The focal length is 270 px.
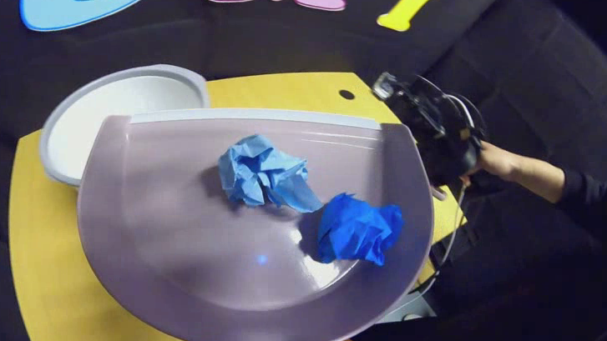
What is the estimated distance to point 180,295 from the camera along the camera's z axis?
11.1 centimetres

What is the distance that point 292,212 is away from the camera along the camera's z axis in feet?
0.498

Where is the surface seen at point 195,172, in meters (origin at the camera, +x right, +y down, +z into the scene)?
(-0.062, -0.001, 0.148)

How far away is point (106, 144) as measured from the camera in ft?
0.424

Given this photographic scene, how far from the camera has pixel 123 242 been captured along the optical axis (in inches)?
4.48

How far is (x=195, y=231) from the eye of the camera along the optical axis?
0.134m

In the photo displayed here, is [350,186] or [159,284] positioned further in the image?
[350,186]

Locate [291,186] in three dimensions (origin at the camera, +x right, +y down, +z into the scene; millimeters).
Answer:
(-6, 10, 142)

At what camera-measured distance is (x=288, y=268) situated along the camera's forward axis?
0.446 feet

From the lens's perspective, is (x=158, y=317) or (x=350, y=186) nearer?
(x=158, y=317)

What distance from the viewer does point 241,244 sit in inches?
5.37

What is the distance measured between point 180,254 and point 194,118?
0.311 ft

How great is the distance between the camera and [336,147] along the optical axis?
0.174 m

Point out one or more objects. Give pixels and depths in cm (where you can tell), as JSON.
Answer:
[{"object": "dustpan", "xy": [200, 256], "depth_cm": 12.8}, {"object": "white garbage bin", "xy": [88, 115]}]

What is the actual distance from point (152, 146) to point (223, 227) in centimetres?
7.4

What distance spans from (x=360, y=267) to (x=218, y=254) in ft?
0.269

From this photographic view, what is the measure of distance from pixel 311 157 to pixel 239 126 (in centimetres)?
5.0

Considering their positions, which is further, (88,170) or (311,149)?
(311,149)
